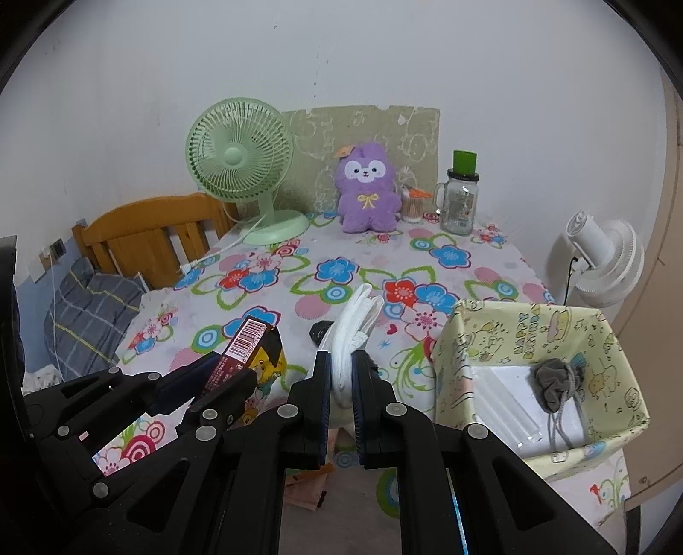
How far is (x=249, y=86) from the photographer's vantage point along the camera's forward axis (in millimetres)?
485

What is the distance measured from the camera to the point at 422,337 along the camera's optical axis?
0.318m

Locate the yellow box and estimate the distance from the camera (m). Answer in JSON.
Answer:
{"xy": [529, 337], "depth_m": 0.218}

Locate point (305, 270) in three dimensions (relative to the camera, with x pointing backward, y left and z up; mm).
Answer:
(-460, 59, 39)

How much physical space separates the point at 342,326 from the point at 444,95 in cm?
64.3

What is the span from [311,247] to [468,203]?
345mm

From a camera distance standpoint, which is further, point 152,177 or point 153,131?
point 152,177

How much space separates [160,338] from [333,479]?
33.0 centimetres

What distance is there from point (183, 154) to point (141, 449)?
74.7 cm

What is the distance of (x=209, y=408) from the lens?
99mm

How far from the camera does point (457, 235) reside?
0.536m

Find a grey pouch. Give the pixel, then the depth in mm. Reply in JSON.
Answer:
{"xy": [555, 380], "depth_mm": 190}

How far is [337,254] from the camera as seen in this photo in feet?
1.634

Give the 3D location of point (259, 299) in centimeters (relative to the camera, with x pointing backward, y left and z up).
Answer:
(-40.5, 12.7, -1.2)

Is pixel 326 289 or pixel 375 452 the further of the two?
pixel 326 289

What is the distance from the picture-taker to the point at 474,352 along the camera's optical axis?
244 millimetres

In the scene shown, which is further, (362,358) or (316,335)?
(316,335)

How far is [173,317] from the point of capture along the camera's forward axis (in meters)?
0.376

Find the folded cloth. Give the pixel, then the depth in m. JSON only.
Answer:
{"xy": [354, 325], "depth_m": 0.128}

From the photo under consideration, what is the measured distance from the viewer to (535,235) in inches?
25.10
